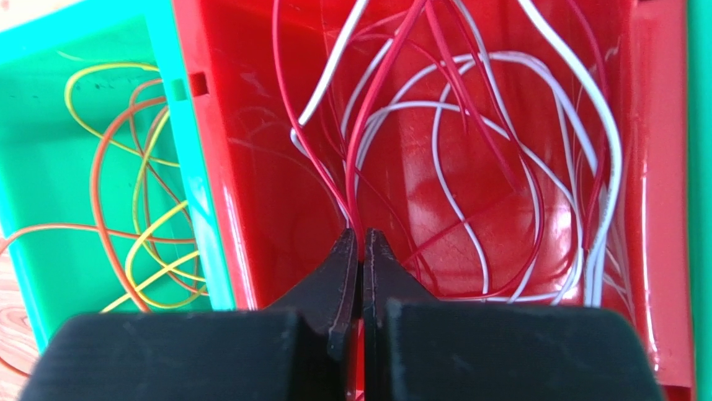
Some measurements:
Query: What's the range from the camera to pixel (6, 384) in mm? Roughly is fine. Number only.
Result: 371
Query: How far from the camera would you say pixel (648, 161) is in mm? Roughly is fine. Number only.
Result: 81
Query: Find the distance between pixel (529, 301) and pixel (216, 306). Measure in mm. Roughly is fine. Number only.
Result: 125
